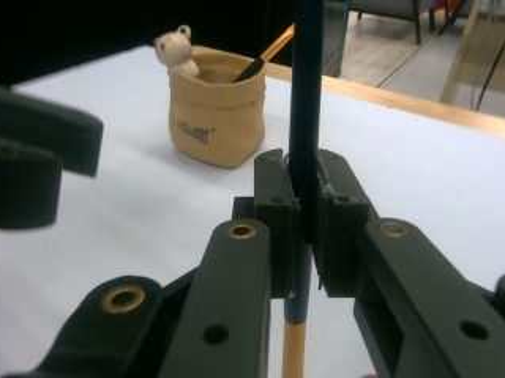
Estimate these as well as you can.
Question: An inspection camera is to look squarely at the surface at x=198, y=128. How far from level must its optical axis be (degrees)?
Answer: approximately 4 degrees

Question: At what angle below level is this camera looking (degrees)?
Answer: approximately 39 degrees

